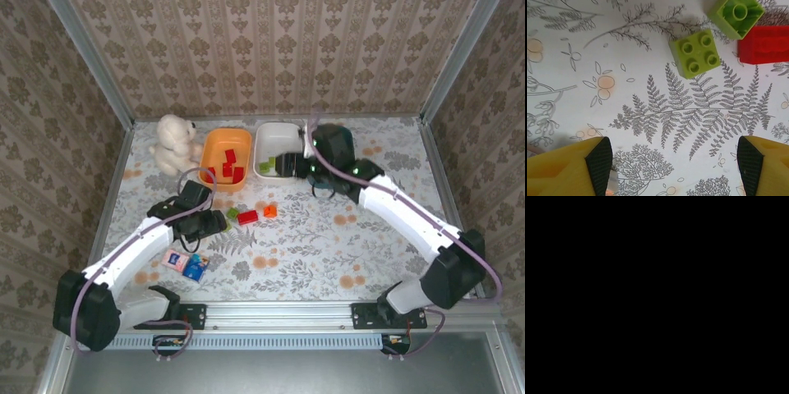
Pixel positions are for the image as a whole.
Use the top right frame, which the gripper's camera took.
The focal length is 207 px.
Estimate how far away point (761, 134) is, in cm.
21.4
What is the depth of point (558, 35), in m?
0.153
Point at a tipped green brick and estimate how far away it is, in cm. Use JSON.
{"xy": [736, 11], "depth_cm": 17.1}
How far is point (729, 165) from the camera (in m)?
0.209
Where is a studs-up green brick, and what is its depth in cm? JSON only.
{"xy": [695, 53], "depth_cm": 16.2}
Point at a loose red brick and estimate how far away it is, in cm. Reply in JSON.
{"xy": [776, 44], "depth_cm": 17.6}
